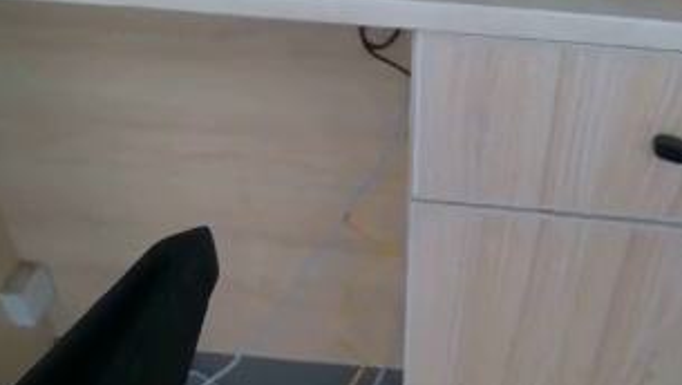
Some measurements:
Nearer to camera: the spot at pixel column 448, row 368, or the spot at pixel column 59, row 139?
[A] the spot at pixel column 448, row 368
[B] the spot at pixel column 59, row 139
[A]
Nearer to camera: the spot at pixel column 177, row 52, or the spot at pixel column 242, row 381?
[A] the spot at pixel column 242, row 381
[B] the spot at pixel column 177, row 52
[B]
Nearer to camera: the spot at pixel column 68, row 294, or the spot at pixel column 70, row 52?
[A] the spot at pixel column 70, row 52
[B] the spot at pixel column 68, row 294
[A]
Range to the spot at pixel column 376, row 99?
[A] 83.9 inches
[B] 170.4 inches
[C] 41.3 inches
[C]
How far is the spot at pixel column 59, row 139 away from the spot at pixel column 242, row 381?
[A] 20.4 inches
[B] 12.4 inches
[A]
